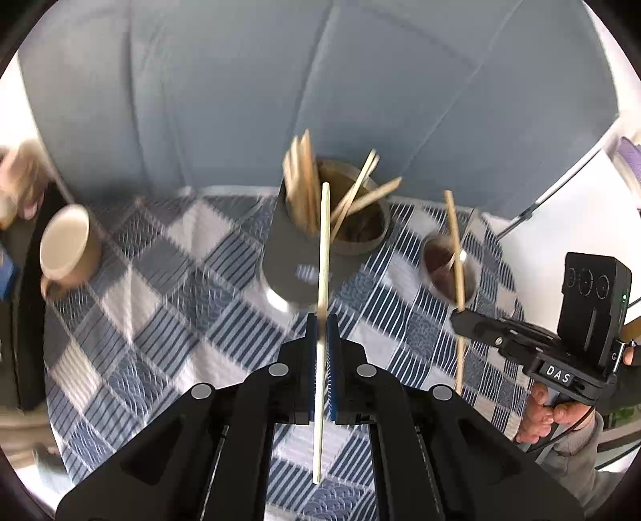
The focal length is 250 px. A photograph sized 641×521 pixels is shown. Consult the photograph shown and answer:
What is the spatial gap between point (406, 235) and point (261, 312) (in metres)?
0.299

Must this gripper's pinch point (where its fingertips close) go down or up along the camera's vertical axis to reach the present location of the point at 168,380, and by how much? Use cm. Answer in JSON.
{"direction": "down", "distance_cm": 10.9}

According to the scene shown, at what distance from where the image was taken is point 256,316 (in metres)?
0.302

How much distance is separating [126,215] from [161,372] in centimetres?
23.9

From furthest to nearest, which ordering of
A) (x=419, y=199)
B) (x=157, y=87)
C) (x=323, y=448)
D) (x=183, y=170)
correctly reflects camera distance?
(x=419, y=199)
(x=183, y=170)
(x=323, y=448)
(x=157, y=87)

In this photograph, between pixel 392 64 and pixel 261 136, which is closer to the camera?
pixel 392 64

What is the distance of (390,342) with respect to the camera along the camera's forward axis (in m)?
0.346

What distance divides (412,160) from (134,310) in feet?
1.538

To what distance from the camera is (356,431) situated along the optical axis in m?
0.271

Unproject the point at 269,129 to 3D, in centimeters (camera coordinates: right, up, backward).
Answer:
(-6.4, 16.4, -27.1)

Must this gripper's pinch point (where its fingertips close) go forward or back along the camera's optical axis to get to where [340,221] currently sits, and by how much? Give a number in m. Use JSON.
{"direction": "forward", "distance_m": 0.118}

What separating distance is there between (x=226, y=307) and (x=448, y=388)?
280 millimetres

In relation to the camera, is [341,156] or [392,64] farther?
[341,156]

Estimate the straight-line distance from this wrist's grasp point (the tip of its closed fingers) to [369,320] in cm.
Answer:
23.7

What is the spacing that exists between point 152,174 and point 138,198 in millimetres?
61

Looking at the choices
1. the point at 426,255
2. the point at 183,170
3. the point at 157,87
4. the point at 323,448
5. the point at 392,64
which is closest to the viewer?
the point at 157,87

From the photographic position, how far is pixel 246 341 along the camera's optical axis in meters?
0.284

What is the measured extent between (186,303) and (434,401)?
29.8 centimetres

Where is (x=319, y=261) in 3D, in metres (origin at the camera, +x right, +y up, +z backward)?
(-0.001, -0.001, -0.209)

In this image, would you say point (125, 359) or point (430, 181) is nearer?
point (125, 359)

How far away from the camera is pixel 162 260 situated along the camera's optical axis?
287mm

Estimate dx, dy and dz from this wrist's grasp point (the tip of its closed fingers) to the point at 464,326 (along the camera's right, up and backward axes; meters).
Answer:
(0.106, -0.013, -0.022)

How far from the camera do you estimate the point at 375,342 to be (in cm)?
33.8

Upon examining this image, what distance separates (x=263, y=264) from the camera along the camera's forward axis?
0.307 meters

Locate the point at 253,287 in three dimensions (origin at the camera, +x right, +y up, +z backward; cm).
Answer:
(-8.8, -3.5, -31.6)

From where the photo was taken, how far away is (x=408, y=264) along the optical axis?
1.370 feet

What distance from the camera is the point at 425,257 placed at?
413 mm
